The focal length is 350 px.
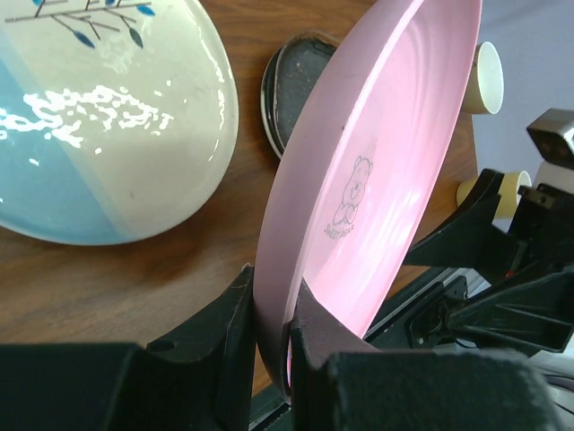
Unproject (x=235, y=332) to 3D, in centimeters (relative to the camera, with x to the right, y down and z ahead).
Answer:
(-1.4, 2.7, 8.3)

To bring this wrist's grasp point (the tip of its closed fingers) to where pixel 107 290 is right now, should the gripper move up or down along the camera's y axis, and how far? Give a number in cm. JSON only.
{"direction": "down", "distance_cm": 2.9}

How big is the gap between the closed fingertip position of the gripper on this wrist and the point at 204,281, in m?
0.178

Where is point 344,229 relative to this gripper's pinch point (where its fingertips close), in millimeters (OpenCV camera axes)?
(36, -19, 39)

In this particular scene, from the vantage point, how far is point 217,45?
0.283 meters

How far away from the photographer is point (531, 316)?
0.248m

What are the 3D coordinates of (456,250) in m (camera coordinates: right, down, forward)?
(0.160, 0.031, 0.338)

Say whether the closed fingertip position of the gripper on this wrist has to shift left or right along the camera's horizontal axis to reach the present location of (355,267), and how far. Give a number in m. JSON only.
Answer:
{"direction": "right", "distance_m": 0.047}

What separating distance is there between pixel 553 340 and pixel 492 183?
0.452ft

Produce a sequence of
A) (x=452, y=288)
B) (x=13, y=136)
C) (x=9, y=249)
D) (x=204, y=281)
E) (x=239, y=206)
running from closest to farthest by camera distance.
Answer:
(x=13, y=136)
(x=9, y=249)
(x=204, y=281)
(x=239, y=206)
(x=452, y=288)

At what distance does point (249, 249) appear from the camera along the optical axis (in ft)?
1.117

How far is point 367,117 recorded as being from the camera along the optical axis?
16.1cm

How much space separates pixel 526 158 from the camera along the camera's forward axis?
2.193 feet

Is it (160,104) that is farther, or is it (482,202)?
(482,202)

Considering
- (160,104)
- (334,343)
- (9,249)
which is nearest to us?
(334,343)

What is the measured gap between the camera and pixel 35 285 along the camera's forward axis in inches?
9.01

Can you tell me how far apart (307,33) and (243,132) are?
12.2 cm

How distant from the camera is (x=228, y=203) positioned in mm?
325

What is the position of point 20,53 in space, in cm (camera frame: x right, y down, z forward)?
(-15.8, -9.5, 20.0)

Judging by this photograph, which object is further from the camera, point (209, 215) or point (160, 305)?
point (209, 215)

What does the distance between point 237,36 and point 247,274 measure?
0.278m

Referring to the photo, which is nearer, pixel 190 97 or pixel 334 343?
pixel 334 343

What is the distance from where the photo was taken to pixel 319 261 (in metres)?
0.172

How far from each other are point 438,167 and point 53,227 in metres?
0.249

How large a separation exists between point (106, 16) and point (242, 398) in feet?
0.829

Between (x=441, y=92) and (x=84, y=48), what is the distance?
223 mm

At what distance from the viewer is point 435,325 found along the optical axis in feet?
1.861
